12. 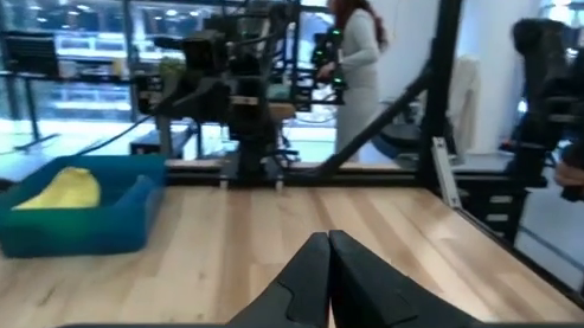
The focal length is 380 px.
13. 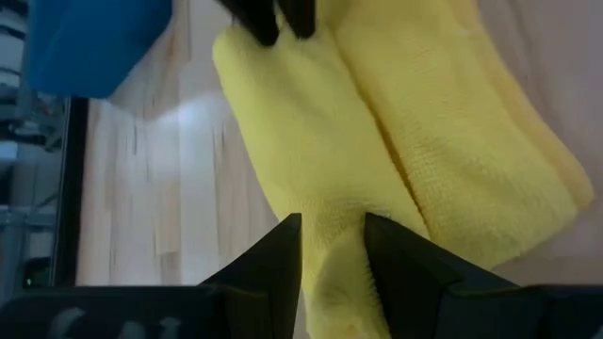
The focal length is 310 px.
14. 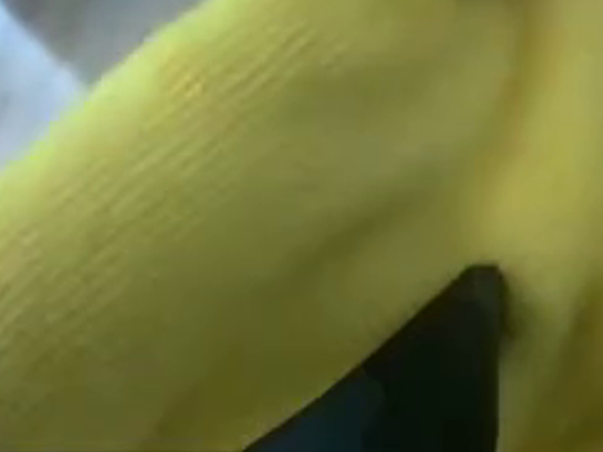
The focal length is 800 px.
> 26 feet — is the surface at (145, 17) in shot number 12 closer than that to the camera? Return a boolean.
True
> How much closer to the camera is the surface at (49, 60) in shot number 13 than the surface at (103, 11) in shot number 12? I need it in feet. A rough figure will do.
11 feet.
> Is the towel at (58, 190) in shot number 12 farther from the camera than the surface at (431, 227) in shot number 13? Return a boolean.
True
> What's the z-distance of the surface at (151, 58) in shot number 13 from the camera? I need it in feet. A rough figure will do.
1 foot.
